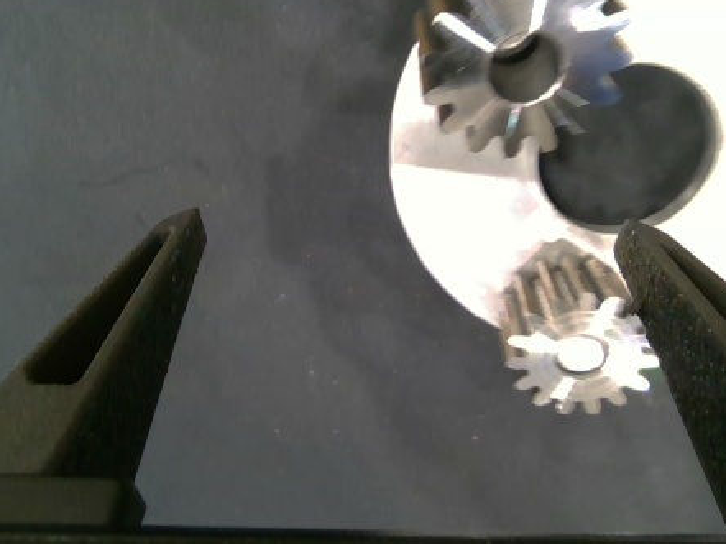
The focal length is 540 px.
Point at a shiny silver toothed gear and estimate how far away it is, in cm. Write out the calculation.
Position in the image: (575, 344)
Opposite edges: (534, 257), (600, 403)
Apparent size = √((600 - 534)² + (403 - 257)²) = 160 px
Actual size ≈ 4.8 cm
Distance = focal length × actual size / apparent size = 540 × 4.8 / 160 = 16.2 cm
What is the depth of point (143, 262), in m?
0.103
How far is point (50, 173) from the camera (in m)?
0.188
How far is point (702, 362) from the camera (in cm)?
9.1
